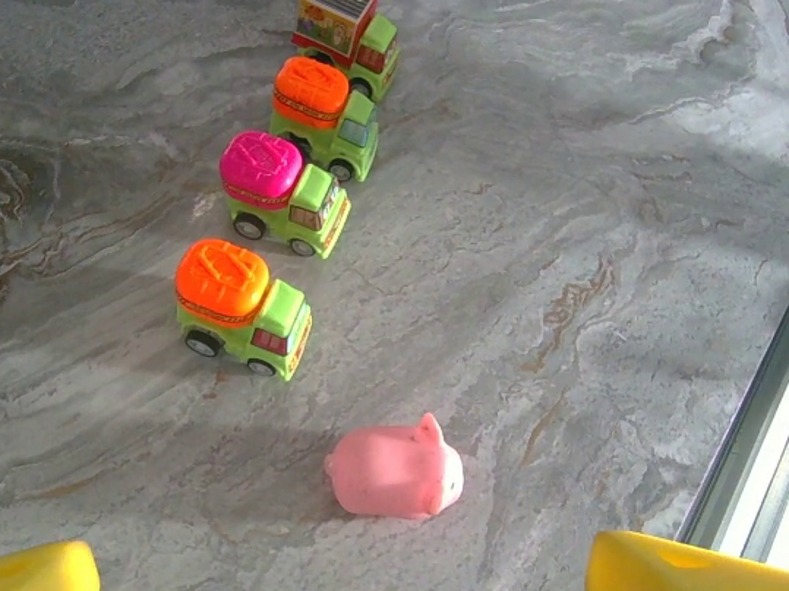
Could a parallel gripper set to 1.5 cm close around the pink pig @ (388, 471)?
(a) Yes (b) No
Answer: b
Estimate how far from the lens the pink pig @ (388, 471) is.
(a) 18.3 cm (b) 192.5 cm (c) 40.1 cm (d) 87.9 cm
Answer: a
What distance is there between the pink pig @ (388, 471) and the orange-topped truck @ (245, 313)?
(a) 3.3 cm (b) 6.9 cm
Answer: b
